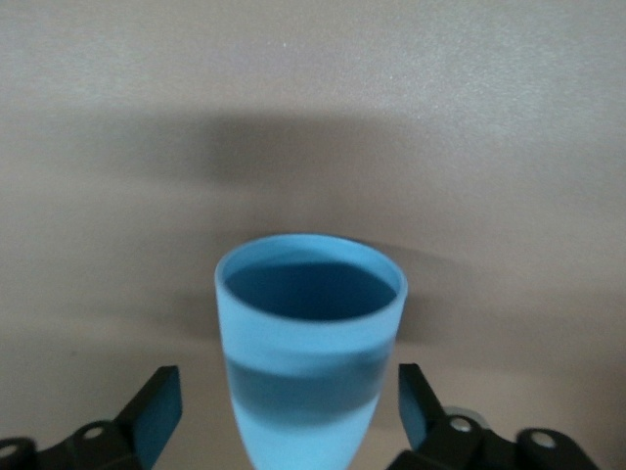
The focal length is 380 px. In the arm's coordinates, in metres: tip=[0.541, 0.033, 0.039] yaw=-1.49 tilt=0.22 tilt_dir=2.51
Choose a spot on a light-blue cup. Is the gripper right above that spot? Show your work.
Light-blue cup: pixel (309, 304)
Going straight down, the gripper lands at: (290, 374)
Gap right in the image ≈ 0.003 m
Gap up in the image ≈ 0.015 m
Image right, in the arm's axes = (cos(yaw), sin(yaw)) = (cos(-1.49), sin(-1.49)) = (0.081, -0.997)
Image up, in the arm's axes = (-sin(yaw), cos(yaw)) = (0.997, 0.081)
Move = gap right × image right + gap up × image up = 0.003 × (0.081, -0.997) + 0.015 × (0.997, 0.081) = (0.015, -0.002) m
Target = tip + move = (0.541, 0.033) + (0.015, -0.002) = (0.556, 0.031) m
Length of the move = √(0.015² + (-0.002)²) = 0.015 m
Lined up (within 0.02 m)? 0.015 < 0.02, so yes
